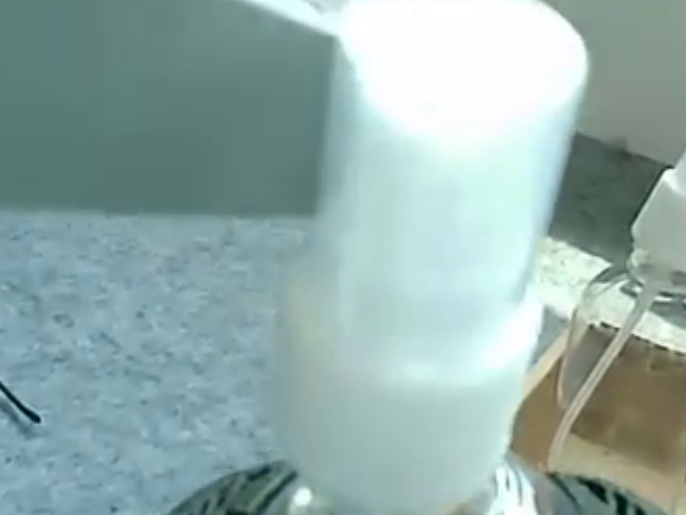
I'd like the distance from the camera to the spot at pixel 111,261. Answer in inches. Around 16.0 inches.
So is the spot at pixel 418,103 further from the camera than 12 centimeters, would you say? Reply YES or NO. NO
